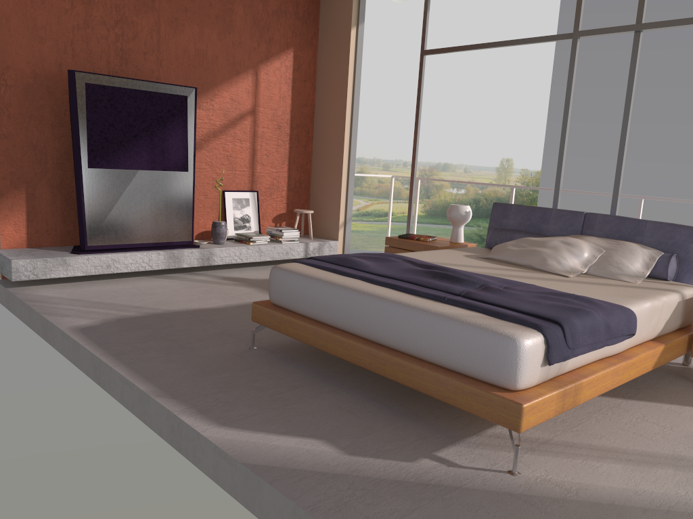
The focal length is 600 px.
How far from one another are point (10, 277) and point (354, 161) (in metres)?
3.86

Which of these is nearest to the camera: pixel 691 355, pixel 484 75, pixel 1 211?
pixel 691 355

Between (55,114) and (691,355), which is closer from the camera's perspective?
(691,355)

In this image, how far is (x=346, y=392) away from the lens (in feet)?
10.7

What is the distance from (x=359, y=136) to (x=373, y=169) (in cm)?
142

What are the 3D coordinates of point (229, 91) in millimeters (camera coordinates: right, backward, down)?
(-1279, -6577, -1843)

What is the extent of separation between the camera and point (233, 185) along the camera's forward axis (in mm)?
6798

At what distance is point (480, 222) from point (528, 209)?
19946mm

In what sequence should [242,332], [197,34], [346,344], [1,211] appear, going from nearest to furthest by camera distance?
[346,344]
[242,332]
[1,211]
[197,34]

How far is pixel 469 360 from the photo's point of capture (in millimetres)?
2660

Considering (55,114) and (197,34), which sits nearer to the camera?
(55,114)

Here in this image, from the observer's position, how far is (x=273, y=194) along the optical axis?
7.19 m

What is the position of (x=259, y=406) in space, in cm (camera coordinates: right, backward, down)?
(-43, -299, 73)

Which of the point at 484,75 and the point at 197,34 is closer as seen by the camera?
the point at 197,34

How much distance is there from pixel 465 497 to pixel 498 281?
5.02 feet

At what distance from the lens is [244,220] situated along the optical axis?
6.89 m

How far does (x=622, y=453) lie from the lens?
8.96 feet

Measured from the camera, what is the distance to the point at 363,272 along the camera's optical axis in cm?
362

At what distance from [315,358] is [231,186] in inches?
139

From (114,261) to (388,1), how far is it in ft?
67.0

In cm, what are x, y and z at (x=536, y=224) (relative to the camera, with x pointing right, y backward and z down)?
(156, -492, -29)

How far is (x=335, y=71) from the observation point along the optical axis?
279 inches

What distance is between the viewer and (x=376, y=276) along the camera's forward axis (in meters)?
3.50
